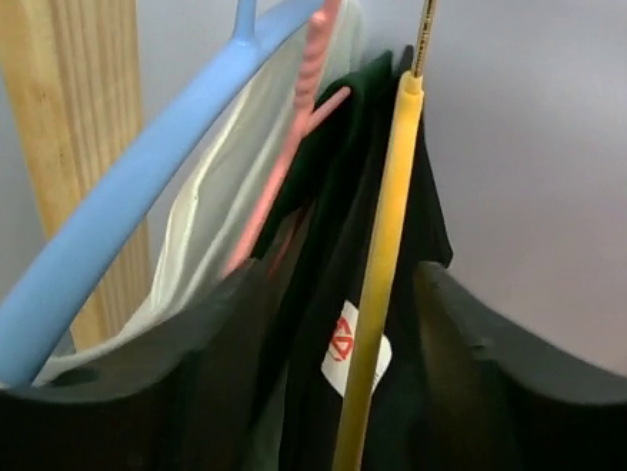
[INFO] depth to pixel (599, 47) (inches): 12.3
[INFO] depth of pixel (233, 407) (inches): 4.3
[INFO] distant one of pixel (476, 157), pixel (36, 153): pixel (476, 157)
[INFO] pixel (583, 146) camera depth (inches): 14.2
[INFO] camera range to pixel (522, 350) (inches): 3.4
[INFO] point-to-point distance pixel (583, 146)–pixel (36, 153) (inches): 13.0
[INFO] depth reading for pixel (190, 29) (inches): 15.2
